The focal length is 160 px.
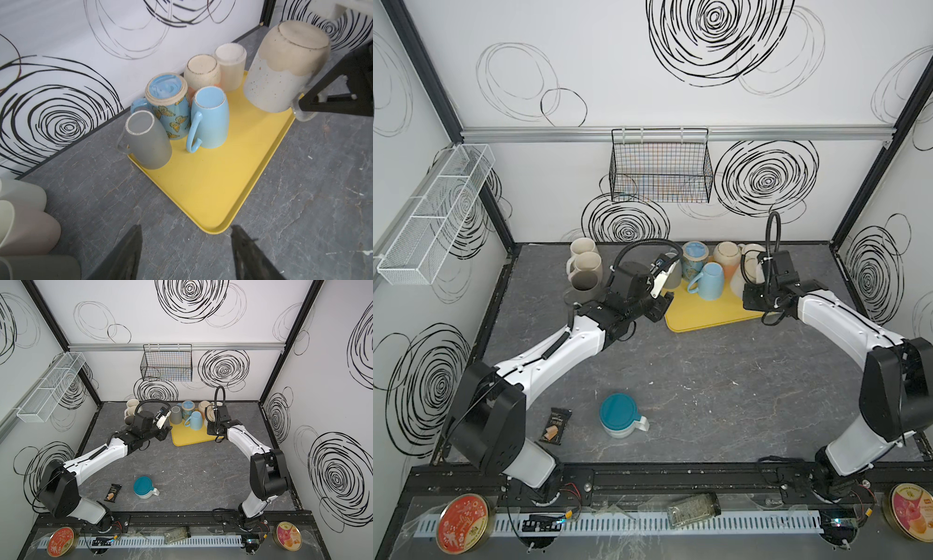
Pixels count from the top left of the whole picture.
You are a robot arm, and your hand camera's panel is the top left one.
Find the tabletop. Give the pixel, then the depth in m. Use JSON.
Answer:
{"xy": [327, 193], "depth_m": 0.277}

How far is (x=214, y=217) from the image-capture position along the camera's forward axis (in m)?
0.277

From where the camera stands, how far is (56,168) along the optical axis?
37.5 centimetres

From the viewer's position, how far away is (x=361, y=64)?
6.11 inches

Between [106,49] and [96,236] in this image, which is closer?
[96,236]

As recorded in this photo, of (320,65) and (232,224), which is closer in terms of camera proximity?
(320,65)

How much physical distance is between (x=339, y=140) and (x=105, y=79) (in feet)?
1.824

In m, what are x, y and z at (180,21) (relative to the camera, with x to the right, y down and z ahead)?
(-0.016, -0.306, 0.437)

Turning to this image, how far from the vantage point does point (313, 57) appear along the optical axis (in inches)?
7.54

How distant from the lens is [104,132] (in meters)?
0.414

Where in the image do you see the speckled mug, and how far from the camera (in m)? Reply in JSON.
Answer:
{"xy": [278, 80], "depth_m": 0.216}

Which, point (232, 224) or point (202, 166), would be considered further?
point (202, 166)

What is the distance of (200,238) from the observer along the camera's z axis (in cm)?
26.6

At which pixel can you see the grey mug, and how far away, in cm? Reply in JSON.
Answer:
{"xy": [151, 145], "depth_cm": 28.2}

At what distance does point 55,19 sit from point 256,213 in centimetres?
49.8

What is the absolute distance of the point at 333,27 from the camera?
0.486 metres

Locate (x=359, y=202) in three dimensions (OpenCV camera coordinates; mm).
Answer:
(294, 99, 264)

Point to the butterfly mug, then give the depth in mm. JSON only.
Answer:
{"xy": [174, 116], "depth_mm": 308}

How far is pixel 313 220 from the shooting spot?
0.851 ft

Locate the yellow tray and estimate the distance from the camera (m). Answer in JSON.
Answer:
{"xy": [206, 193], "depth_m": 0.299}

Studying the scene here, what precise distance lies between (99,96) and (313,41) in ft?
1.490

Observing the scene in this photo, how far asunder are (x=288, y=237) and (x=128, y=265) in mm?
279
